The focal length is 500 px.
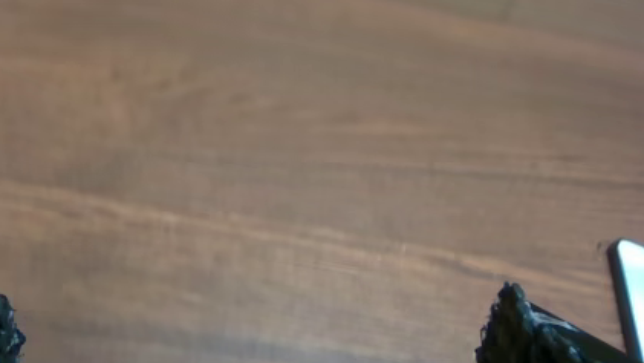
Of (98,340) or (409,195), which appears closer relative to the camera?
(98,340)

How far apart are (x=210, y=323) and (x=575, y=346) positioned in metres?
0.181

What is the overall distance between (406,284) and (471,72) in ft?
0.900

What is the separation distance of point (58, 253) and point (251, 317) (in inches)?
3.89

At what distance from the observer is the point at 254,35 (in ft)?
1.399

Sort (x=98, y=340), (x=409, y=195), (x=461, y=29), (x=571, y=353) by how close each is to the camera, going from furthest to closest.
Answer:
(x=461, y=29) → (x=409, y=195) → (x=98, y=340) → (x=571, y=353)

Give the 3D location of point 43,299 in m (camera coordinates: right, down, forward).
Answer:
(-0.125, 0.053, 0.214)

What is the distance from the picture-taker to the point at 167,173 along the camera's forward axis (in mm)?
286

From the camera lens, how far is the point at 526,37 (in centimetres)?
58.2

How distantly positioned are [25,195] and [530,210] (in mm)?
315

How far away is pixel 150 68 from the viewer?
1.159ft

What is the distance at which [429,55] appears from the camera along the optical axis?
484 millimetres

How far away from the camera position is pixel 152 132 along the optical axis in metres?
0.307

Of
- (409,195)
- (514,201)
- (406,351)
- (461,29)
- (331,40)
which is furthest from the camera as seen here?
(461,29)

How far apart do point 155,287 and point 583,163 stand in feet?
1.133

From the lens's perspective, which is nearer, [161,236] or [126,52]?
[161,236]

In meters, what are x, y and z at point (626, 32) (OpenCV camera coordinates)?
(0.360, -0.178, 0.625)

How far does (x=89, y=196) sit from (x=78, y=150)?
1.48 inches

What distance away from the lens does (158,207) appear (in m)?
0.268

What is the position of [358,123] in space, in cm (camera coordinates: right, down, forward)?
(2.6, -4.4, 37.4)

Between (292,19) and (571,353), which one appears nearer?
(571,353)

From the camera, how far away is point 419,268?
291 mm

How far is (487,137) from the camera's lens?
1.333ft
